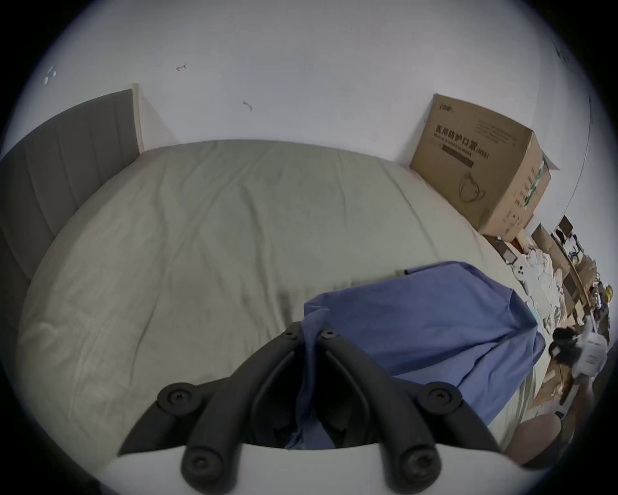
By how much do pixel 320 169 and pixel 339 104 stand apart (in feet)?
1.45

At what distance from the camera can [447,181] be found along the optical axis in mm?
665

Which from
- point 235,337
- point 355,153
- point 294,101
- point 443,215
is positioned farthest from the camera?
point 355,153

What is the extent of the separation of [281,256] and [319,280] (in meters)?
0.07

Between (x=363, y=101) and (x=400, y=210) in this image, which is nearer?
(x=400, y=210)

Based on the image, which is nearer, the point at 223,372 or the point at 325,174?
the point at 223,372

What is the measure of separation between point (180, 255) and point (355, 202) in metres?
0.38

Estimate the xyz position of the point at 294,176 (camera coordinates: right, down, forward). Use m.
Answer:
(-0.040, -0.196, 0.474)

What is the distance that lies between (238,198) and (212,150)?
1.320 ft

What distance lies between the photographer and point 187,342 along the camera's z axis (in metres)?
0.16

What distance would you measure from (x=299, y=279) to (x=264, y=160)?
17.93 inches

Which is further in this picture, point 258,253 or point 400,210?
point 400,210

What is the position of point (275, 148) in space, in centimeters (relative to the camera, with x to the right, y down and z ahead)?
(-13.6, -39.8, 65.1)

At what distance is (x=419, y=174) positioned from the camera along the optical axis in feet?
2.81

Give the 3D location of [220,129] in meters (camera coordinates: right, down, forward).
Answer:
(-0.414, -0.551, 0.671)

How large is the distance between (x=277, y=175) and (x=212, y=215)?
0.22 m

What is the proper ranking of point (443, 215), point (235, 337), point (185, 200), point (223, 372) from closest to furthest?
1. point (223, 372)
2. point (235, 337)
3. point (185, 200)
4. point (443, 215)

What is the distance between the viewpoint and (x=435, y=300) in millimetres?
242

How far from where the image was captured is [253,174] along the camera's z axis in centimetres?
44.6

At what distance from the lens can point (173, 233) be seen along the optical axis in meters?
0.26

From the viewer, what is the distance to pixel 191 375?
133 mm

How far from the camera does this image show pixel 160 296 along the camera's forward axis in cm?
18.2

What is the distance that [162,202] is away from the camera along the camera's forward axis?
12.29 inches
